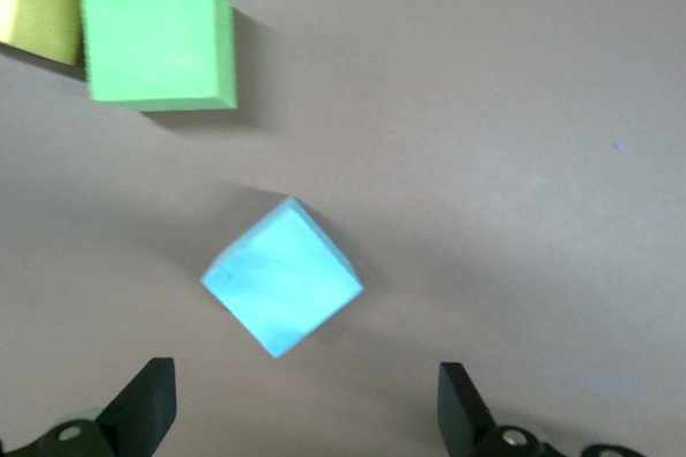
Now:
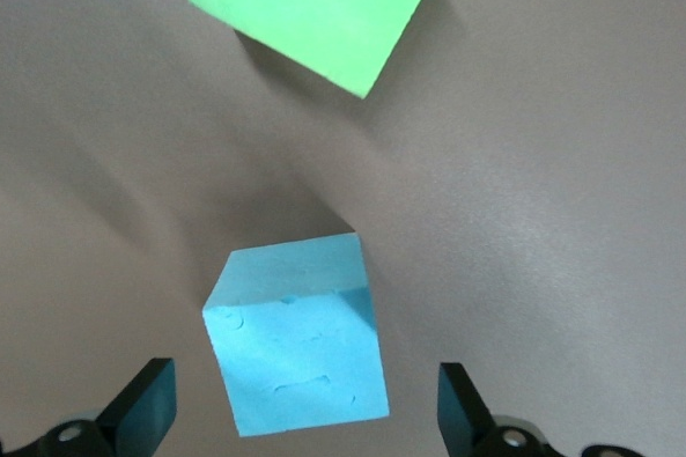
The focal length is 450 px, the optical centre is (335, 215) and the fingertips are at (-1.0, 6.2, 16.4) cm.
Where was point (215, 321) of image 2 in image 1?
[214, 283]
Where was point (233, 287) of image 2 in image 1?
[216, 259]
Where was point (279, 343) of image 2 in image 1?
[261, 276]
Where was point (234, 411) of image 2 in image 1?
[260, 341]
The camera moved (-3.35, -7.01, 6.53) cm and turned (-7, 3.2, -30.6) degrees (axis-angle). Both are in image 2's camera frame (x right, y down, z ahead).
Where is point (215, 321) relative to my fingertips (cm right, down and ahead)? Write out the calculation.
In image 1: (214, 283)
Lens distortion: small
Corrected for the turn = (214, 283) rotated by (7, -3.2, 30.6) degrees = (184, 152)
Parallax in y = 152 - 321 = -169 px
Pixels from centre = 152 - 215 = -63 px
Depth = (focal length * move down - pixels from centre * move ahead) / parallax = (450 * (-7.01) - (-63) * 6.53) / (-169) = (-3154.5 - (-411.39)) / (-169) = -2743.11 / (-169) = 16.2 cm
Right of the camera = (x - centre x) * depth / focal length = (215 - 335) * 16.2 / 450 = -4.3 cm
Down from the camera = (y - centre y) * depth / focal length = (321 - 215) * 16.2 / 450 = 3.8 cm
Offset = (right, down, depth) - fingertips = (-4.3, 3.8, 16.2) - (-1.0, 6.2, 16.4) = (-3.3, -2.4, -0.2) cm
Between the fingers? no
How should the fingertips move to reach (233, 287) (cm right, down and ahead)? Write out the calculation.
In image 1: (216, 259)
Lens distortion: small
Corrected for the turn = (216, 259) rotated by (7, -3.2, 30.6) degrees = (198, 132)
Parallax in y = 132 - 287 = -155 px
Pixels from centre = 132 - 215 = -83 px
Depth = (focal length * move down - pixels from centre * move ahead) / parallax = (450 * (-7.01) - (-83) * 6.53) / (-155) = (-3154.5 - (-541.99)) / (-155) = -2612.51 / (-155) = 16.9 cm
Right of the camera = (x - centre x) * depth / focal length = (233 - 335) * 16.9 / 450 = -3.8 cm
Down from the camera = (y - centre y) * depth / focal length = (287 - 215) * 16.9 / 450 = 2.7 cm
Offset = (right, down, depth) - fingertips = (-3.8, 2.7, 16.9) - (-1.0, 6.2, 16.4) = (-2.8, -3.5, 0.5) cm
Between the fingers? no
